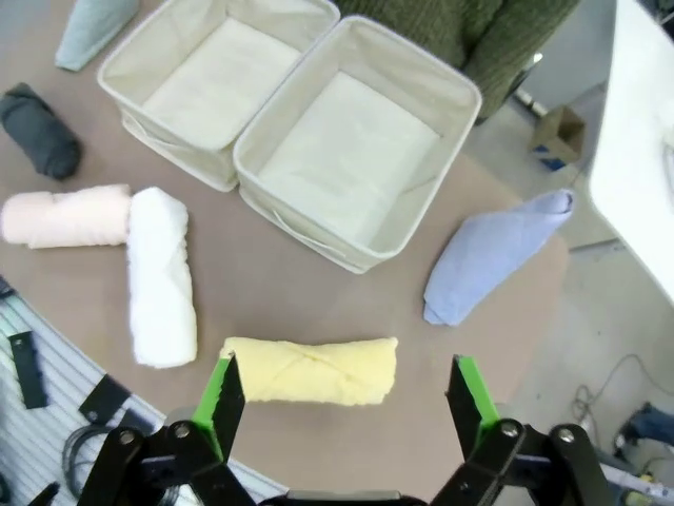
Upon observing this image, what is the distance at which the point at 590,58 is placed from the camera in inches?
49.73

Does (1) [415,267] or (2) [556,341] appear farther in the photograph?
(2) [556,341]

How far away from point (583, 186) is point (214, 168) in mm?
2040

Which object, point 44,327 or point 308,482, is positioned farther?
point 44,327

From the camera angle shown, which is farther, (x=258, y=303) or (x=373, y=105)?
(x=373, y=105)

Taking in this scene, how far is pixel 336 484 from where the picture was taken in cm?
50.6

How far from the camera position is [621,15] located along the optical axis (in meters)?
0.852

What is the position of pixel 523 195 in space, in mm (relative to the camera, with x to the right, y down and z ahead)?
(908, -327, 1699)

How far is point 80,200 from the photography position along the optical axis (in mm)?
413

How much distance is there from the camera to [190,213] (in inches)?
20.14

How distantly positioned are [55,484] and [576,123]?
2.305m

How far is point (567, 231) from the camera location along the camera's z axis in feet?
5.524

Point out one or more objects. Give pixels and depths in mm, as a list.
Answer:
- blue triangle (490,254): 480 mm
- white roll (161,276): 420 mm
- yellow roll (311,371): 443 mm

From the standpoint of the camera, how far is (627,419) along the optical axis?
1704 mm

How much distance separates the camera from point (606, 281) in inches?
69.12

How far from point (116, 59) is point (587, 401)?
2.282 m

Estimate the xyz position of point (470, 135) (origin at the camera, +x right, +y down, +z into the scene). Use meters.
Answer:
(0.629, -0.603, 1.677)

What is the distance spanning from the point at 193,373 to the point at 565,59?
6.168 feet
